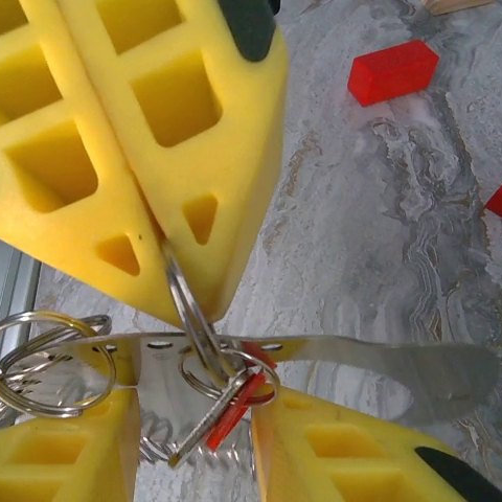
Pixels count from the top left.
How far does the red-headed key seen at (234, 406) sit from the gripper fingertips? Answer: about 0.012 meters
